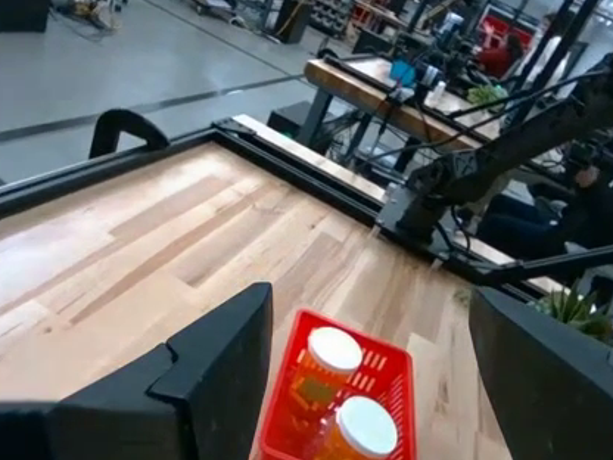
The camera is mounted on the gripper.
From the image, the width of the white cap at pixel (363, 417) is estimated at 45 mm.
